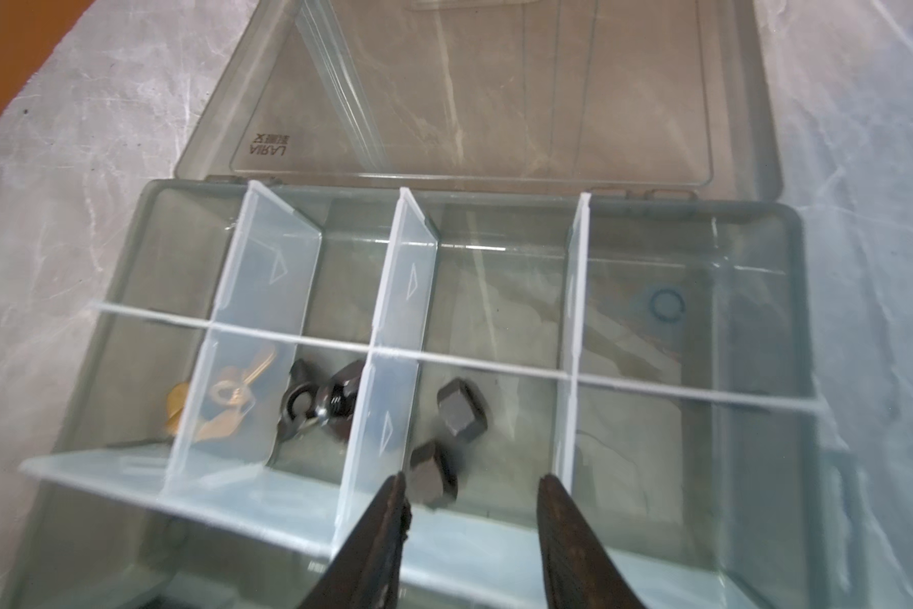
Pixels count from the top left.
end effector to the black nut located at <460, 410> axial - 2 in
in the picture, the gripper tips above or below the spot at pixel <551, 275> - below
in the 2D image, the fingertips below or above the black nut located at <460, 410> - below
